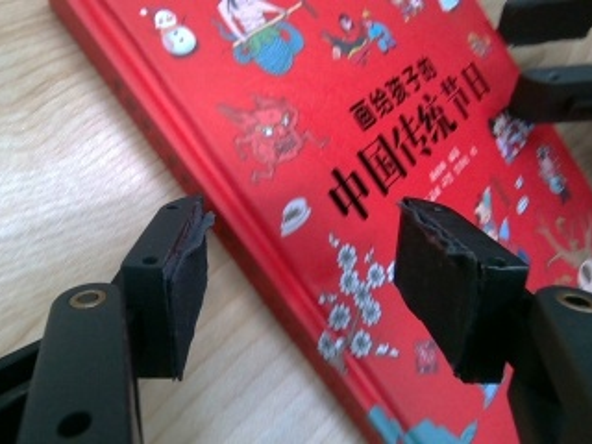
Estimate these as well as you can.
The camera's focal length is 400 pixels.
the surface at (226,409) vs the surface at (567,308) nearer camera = surface at (567,308)
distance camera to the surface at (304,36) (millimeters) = 121
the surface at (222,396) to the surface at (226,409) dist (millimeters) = 3
